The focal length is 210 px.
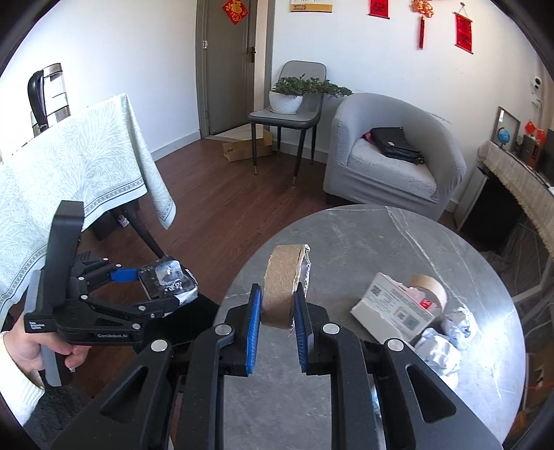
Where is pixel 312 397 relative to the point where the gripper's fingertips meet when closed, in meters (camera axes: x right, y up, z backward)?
(0.030, -0.104, -0.010)

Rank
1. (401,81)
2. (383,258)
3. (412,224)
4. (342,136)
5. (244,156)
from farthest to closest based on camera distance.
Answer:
(244,156)
(401,81)
(342,136)
(412,224)
(383,258)

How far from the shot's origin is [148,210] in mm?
1148

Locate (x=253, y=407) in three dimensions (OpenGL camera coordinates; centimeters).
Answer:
(-1.9, -14.4, -13.2)

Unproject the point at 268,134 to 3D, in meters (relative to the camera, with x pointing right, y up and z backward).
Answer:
(-0.071, 0.830, -1.648)

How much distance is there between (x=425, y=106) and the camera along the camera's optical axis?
987 mm

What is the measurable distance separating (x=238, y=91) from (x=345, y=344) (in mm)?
2767

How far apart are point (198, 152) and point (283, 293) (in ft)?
6.60

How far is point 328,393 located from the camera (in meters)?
0.14

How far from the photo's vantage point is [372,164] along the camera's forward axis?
2.960 ft

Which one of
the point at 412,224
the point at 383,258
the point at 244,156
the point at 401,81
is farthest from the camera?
the point at 244,156

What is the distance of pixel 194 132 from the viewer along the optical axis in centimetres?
200.5

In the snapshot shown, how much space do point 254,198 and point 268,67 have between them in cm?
113.2

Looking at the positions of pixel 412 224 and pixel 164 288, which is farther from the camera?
pixel 412 224

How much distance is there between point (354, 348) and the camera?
0.212 feet

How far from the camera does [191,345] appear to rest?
6.8 cm

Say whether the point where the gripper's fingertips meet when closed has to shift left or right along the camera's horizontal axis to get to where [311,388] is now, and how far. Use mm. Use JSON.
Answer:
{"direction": "right", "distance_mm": 29}

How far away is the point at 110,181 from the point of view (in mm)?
409

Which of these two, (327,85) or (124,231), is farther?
(327,85)

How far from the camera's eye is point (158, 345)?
62 millimetres

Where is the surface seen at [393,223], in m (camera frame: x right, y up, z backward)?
(0.192, 0.017, -0.314)

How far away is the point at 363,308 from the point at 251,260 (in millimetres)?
136

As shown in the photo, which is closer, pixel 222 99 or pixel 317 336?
pixel 317 336

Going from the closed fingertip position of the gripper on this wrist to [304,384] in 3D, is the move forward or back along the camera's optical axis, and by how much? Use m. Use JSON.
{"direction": "forward", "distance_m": 0.020}

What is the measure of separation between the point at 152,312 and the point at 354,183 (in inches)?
40.57

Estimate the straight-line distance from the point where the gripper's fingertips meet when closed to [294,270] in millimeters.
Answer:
23

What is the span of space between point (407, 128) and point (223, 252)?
132.2 cm
